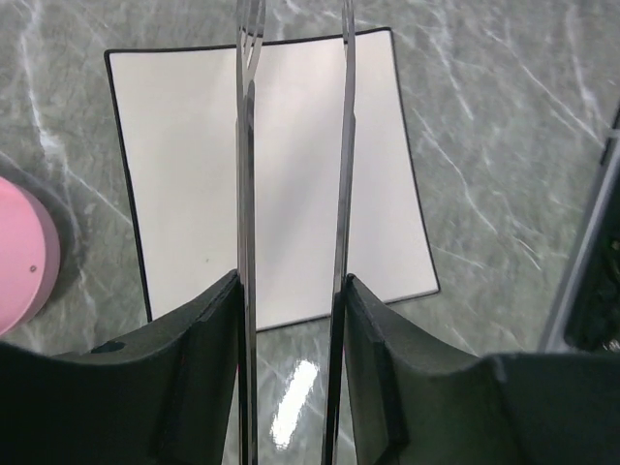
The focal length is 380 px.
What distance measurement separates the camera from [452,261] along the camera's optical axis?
0.326m

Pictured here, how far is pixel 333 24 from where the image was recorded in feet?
1.045

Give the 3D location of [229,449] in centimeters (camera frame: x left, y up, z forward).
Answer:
(6.0, -16.1, 28.2)

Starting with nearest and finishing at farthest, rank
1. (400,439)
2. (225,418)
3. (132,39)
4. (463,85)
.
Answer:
(400,439)
(225,418)
(132,39)
(463,85)

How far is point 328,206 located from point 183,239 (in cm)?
11.0

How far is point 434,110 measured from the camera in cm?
33.2

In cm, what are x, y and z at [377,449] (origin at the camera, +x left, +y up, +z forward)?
(-1.4, -4.3, 7.6)

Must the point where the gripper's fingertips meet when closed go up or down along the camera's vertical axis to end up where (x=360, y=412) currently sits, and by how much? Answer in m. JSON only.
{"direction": "down", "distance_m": 0.027}

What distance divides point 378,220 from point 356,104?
0.309ft

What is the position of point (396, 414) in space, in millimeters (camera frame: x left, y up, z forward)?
(-14, -29, 60)

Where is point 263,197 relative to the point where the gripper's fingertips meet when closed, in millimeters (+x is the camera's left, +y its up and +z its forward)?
(28, 46, 137)

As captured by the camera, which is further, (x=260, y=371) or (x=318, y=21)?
(x=318, y=21)

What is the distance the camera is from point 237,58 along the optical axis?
0.940ft

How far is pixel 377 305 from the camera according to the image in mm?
108

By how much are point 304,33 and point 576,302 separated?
13.40 inches

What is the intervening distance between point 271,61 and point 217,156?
0.280 ft

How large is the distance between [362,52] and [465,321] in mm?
239

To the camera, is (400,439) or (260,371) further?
(260,371)

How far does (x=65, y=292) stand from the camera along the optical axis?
10.53 inches

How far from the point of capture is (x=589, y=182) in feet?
1.178

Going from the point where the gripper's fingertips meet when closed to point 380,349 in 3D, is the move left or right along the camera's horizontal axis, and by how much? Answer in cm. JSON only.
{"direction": "right", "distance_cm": 2.1}

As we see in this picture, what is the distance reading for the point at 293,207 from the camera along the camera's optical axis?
290mm

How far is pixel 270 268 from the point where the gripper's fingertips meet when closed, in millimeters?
134

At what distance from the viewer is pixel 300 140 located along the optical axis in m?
0.294

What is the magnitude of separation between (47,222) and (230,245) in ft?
0.383

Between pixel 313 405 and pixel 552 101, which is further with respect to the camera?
pixel 552 101

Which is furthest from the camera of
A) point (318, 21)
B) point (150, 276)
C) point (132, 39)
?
point (318, 21)
